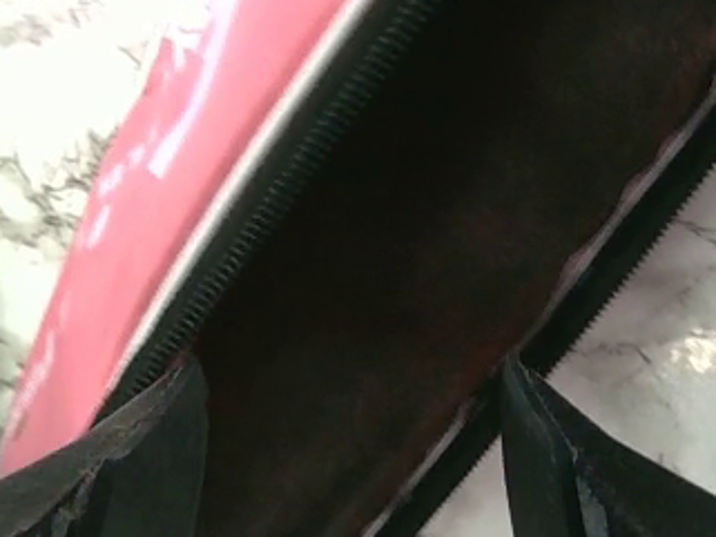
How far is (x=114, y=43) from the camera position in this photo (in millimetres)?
364

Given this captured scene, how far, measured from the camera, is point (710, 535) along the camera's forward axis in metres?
0.077

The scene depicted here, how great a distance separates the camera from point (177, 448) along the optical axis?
13.0 cm

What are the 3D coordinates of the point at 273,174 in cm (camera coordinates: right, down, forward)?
(-1.2, -1.3, 12.4)

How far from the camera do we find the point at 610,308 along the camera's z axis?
9.60 inches

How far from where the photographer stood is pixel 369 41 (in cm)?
11.5

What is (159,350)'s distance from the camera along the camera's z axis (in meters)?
0.138

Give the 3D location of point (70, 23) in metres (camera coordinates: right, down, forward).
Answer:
(-0.124, -0.106, 0.381)

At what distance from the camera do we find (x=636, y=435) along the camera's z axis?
246 millimetres

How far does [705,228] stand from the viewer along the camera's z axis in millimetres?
223

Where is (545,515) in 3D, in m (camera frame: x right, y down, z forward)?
(0.024, 0.031, 0.110)

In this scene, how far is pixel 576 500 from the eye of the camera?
92mm

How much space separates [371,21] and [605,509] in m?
0.067
